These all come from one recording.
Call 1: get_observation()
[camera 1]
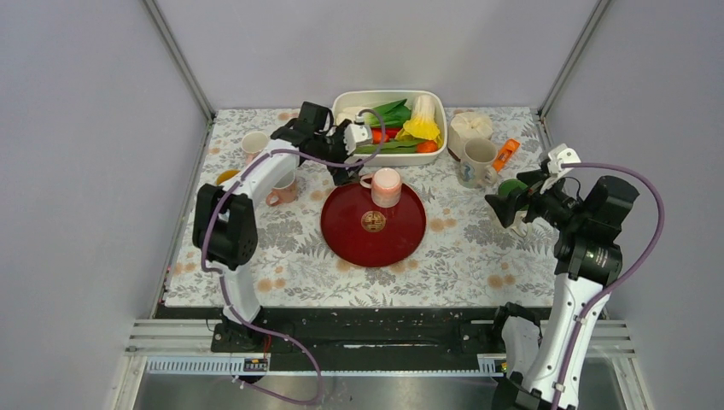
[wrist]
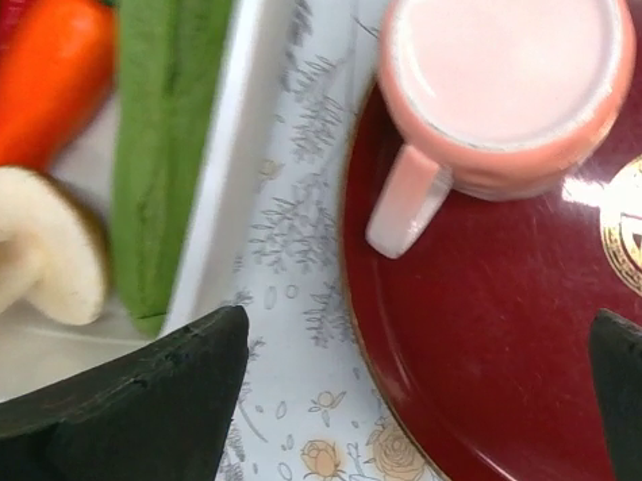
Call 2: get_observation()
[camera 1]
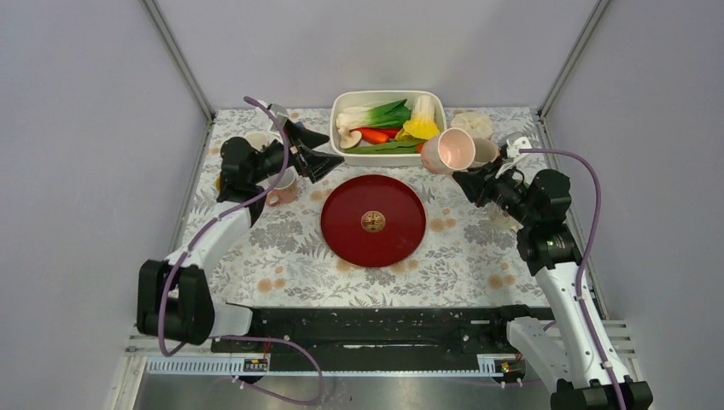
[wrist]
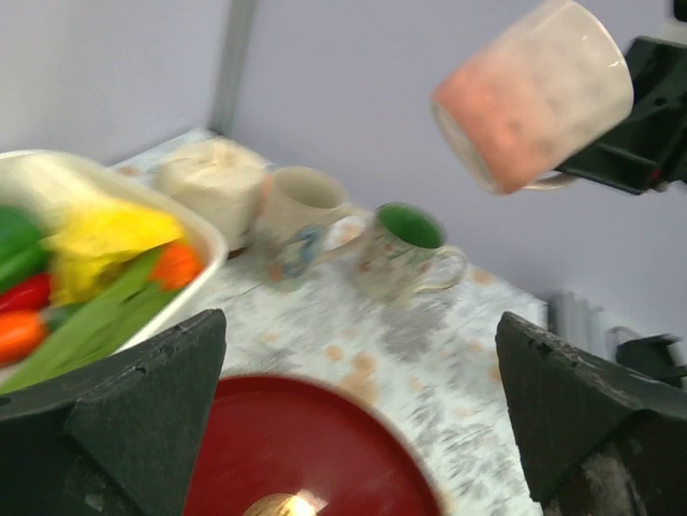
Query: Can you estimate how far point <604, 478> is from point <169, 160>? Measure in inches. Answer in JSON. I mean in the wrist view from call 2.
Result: {"estimate_in": 22.1}
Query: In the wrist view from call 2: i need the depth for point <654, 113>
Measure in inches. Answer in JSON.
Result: {"estimate_in": 11.7}
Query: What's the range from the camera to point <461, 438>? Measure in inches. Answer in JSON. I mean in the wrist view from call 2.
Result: {"estimate_in": 20.3}
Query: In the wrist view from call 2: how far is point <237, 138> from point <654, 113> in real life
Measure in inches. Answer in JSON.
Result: {"estimate_in": 30.4}
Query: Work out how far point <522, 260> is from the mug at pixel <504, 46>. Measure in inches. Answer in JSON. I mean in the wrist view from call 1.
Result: {"estimate_in": 4.4}
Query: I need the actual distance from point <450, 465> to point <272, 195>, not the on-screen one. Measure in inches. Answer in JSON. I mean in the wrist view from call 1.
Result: {"estimate_in": 6.0}
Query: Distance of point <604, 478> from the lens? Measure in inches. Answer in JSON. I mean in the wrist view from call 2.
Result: {"estimate_in": 3.1}
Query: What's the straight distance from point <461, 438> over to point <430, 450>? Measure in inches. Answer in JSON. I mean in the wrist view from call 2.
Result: {"estimate_in": 1.9}
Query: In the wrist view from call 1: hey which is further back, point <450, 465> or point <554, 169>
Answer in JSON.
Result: {"estimate": "point <450, 465>"}
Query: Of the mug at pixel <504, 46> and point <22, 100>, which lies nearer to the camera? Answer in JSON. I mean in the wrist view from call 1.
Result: {"estimate": "mug at pixel <504, 46>"}
